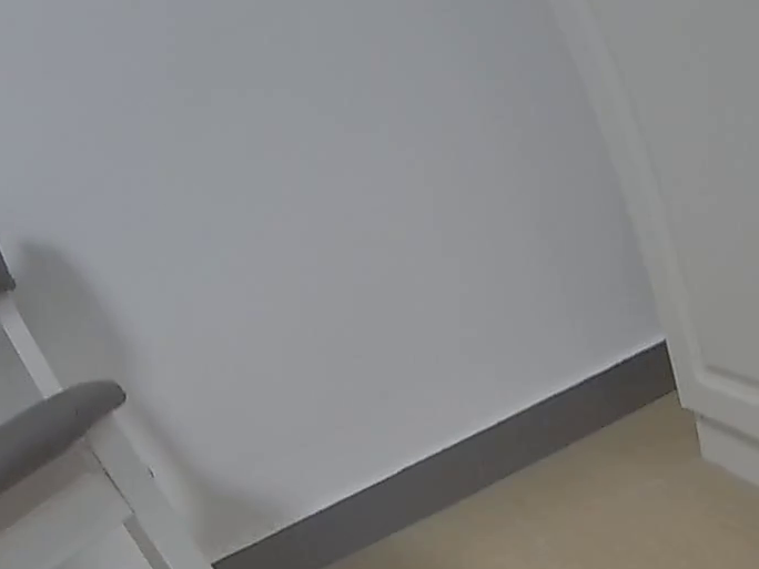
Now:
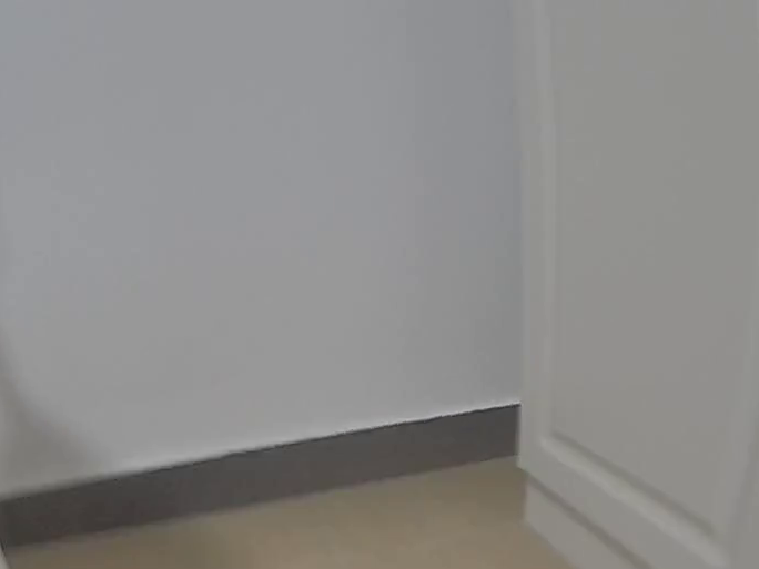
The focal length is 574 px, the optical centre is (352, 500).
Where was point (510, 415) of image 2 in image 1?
[660, 357]
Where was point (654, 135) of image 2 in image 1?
[718, 59]
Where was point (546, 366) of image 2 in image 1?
[684, 316]
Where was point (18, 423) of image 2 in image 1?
[204, 496]
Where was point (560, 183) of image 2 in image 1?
[642, 125]
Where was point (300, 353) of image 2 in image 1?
[443, 358]
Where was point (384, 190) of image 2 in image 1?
[471, 180]
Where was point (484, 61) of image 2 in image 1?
[518, 22]
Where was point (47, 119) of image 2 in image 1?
[144, 224]
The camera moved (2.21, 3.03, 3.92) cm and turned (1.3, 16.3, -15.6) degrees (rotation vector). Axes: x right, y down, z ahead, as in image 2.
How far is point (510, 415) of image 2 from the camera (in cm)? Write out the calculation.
Same point in image 1: (660, 357)
Lens distortion: too large to triangulate
Depth ≈ 93.8 cm
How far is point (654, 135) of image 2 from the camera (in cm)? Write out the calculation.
Same point in image 1: (718, 59)
Lens distortion: too large to triangulate
Depth ≈ 38.4 cm
